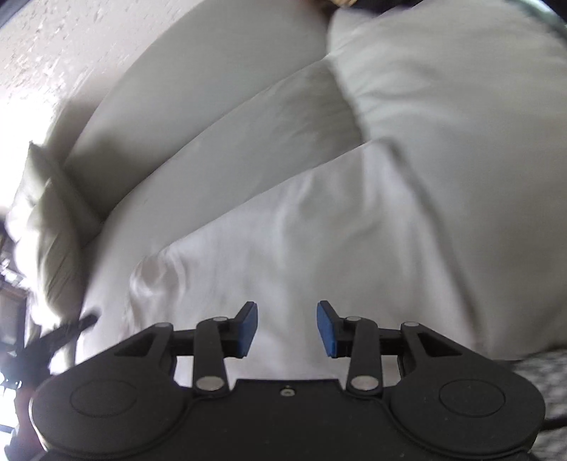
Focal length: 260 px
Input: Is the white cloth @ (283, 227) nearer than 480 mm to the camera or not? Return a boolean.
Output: true
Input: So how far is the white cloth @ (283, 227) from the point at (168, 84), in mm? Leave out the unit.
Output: 477
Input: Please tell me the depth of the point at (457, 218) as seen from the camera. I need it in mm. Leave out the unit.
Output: 168
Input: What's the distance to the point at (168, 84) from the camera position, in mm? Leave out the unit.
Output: 471
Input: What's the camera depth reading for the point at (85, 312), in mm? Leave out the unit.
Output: 556
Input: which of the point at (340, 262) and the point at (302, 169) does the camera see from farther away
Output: point at (302, 169)
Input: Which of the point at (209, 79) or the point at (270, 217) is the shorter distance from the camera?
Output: point at (270, 217)
